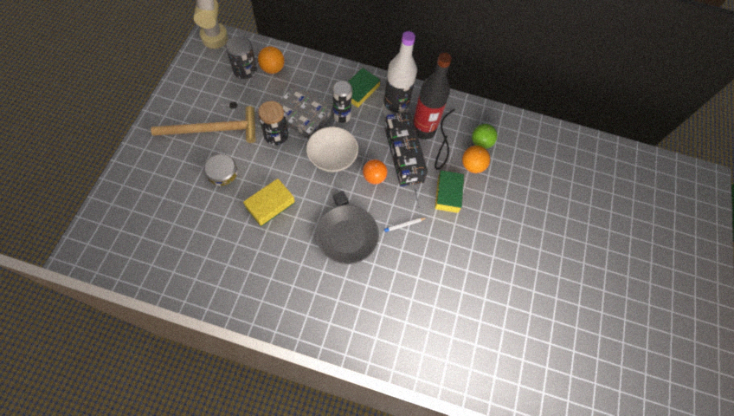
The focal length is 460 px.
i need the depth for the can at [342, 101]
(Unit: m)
1.28

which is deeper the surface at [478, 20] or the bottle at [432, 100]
surface at [478, 20]

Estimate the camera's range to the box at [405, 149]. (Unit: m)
1.27

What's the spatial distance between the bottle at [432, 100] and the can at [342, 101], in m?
0.25

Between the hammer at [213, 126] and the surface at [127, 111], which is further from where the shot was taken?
surface at [127, 111]

